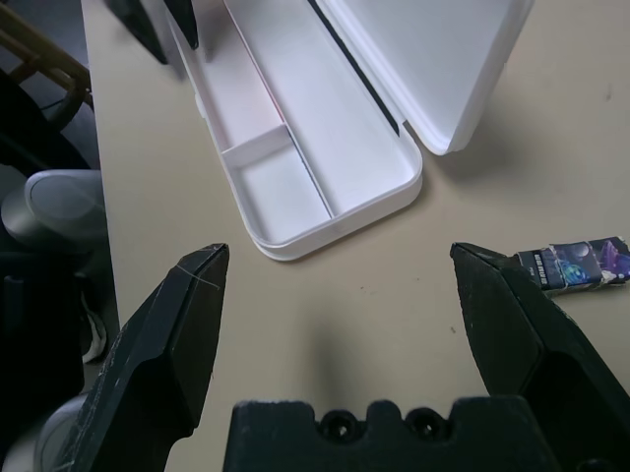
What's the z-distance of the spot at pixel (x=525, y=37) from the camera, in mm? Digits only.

198

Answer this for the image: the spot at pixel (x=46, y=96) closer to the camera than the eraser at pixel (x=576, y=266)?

No.

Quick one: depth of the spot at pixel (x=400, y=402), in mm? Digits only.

146

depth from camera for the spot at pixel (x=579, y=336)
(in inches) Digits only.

3.0

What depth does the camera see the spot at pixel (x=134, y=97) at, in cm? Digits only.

24.6

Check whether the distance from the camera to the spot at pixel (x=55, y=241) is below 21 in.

Yes.

